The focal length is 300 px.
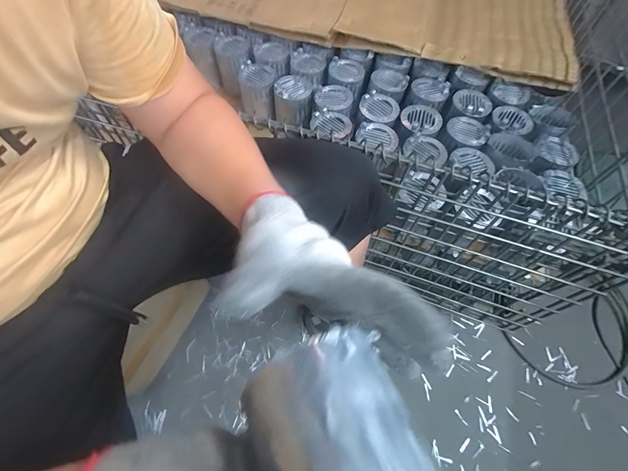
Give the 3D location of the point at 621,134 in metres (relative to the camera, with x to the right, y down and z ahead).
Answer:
(0.501, -0.163, 0.486)

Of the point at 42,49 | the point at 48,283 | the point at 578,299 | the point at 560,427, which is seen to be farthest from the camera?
the point at 560,427

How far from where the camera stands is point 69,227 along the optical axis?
0.320m

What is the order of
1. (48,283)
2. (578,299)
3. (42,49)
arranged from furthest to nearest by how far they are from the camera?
(578,299), (48,283), (42,49)

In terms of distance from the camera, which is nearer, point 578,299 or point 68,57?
point 68,57

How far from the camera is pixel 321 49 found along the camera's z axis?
0.743 meters

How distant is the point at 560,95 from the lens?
0.647 meters

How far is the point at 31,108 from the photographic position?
0.735 ft

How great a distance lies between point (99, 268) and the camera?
36.2cm

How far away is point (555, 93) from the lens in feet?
2.129

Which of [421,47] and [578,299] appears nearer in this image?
[578,299]

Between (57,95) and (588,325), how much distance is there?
1067mm

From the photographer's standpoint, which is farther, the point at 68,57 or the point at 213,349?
the point at 213,349

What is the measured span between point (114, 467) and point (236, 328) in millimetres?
638

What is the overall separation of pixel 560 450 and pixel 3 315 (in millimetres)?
961

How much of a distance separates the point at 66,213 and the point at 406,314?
349 mm

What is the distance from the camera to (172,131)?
35.6 cm

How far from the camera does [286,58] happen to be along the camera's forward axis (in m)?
0.734

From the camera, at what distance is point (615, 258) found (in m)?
0.424

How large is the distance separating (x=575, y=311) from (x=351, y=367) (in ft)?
2.881

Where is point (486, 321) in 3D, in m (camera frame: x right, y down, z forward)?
(0.390, 0.195, 0.676)

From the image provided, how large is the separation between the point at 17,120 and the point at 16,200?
0.096 metres

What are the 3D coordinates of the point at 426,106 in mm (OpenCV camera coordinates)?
(242, -276, 643)
